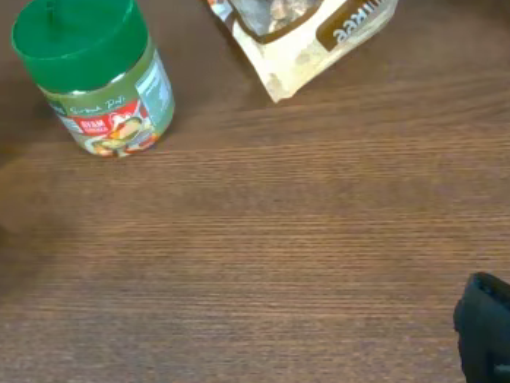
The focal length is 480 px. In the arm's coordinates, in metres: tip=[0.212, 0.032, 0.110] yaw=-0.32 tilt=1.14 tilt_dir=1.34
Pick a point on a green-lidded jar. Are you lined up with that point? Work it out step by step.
Green-lidded jar: at (91, 65)
Spot straight below the gripper: below the picture
Gap right in the picture ≈ -0.072 m
Gap up in the picture ≈ 0.136 m
Picture right, in the arm's axes = (cos(yaw), sin(yaw)) = (cos(-0.32), sin(-0.32)) = (0.949, -0.315)
Picture up, in the arm's axes = (-sin(yaw), cos(yaw)) = (0.315, 0.949)
Move = gap right · picture right + gap up · picture up = -0.072 · (0.949, -0.315) + 0.136 · (0.315, 0.949) = (-0.025, 0.152) m
Goal = tip + move = (0.212, 0.032) + (-0.025, 0.152) = (0.187, 0.184) m
Distance to move = √((-0.025)² + 0.152²) = 0.154 m
Lined up (within 0.02 m)? 0.154 ≥ 0.02, so no
